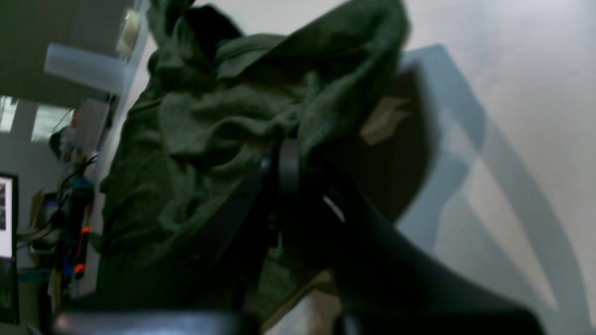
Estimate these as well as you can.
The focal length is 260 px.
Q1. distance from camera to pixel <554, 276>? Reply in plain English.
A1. That's 8.4 centimetres.

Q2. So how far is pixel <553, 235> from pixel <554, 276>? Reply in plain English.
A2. They're about 1.4 centimetres apart.

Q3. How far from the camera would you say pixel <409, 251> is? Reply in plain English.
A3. 6.1 centimetres or so.

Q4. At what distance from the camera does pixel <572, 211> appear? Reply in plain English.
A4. Pixel <572, 211> sits about 8.3 centimetres away.

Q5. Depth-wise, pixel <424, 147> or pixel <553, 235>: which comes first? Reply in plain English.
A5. The closer one is pixel <553, 235>.

